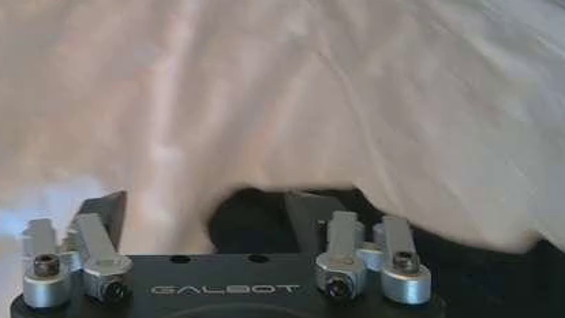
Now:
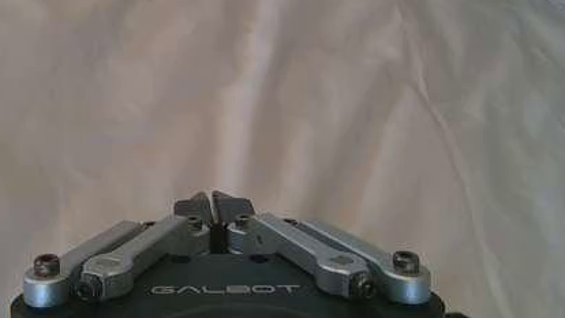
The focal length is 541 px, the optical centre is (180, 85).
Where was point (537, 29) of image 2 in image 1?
[437, 9]
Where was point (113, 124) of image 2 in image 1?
[66, 90]
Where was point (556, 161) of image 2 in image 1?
[443, 98]
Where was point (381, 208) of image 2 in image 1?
[288, 132]
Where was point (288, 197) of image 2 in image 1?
[210, 129]
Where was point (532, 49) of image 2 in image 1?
[431, 23]
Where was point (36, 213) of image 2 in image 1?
[10, 142]
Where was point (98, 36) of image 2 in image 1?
[47, 31]
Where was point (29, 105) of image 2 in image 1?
out of view
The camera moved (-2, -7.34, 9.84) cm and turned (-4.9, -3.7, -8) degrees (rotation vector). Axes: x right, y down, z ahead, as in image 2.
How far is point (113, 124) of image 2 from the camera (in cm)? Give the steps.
Match in image 1: (66, 90)
Lens distortion: small
Without the rotation = (66, 90) rotated by (4.9, 3.7, 8) degrees = (105, 31)
Disparity in y = 31 - 124 = -93 px
Pixels from centre = 31 - 85 = -54 px
Depth = (focal length * move down - pixels from centre * move ahead) / disparity = (541 * (-7.34) - (-54) * 9.84) / (-93) = (-3970.94 - (-531.36)) / (-93) = -3439.58 / (-93) = 37.0 cm
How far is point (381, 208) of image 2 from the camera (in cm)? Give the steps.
Match in image 1: (288, 132)
Lens distortion: small
Without the rotation = (288, 132) rotated by (4.9, 3.7, 8) degrees = (320, 103)
Disparity in y = 103 - 208 = -105 px
Pixels from centre = 103 - 85 = 18 px
Depth = (focal length * move down - pixels from centre * move ahead) / disparity = (541 * (-7.34) - 18 * 9.84) / (-105) = (-3970.94 - 177.12) / (-105) = -4148.06 / (-105) = 39.5 cm
